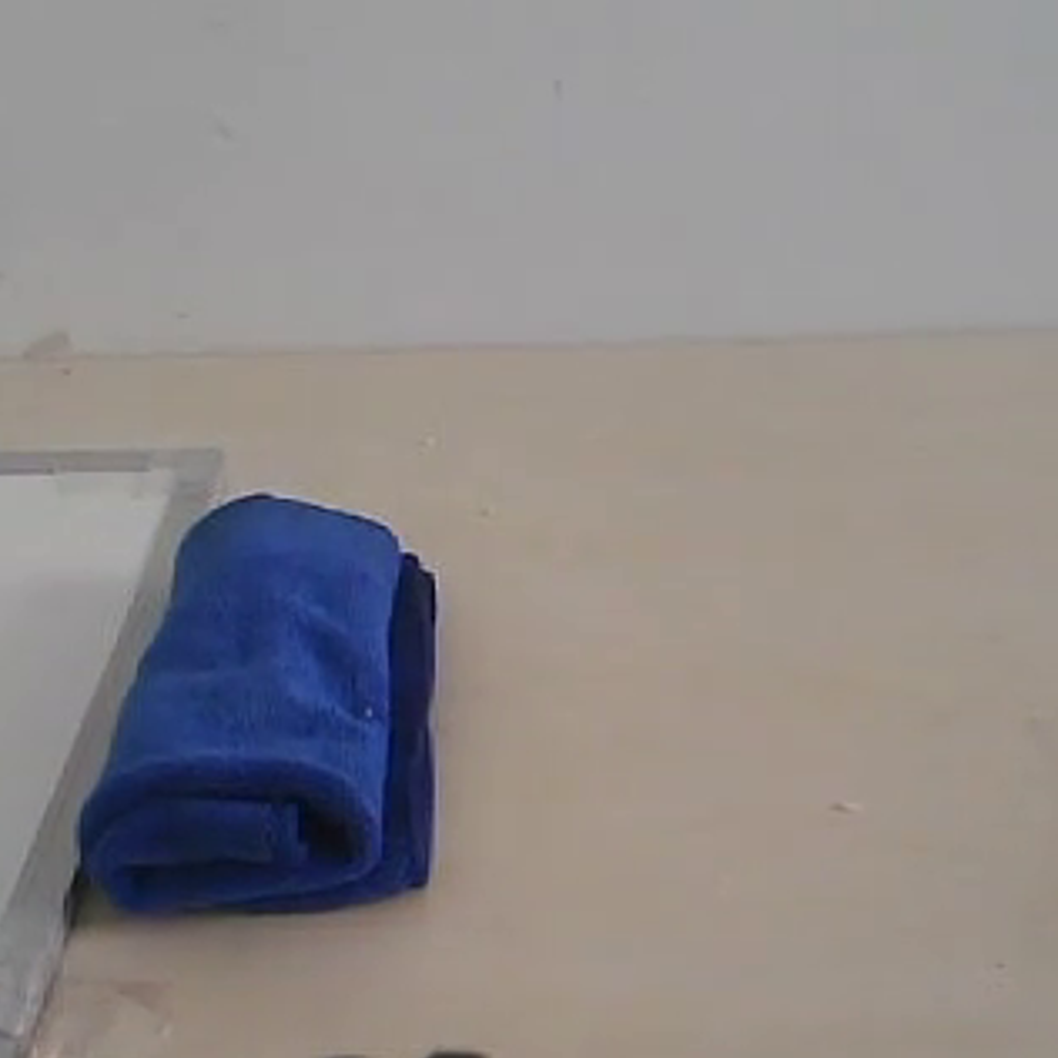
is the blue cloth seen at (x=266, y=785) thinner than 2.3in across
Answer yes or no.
no

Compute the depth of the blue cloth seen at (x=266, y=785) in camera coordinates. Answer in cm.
about 38.1cm

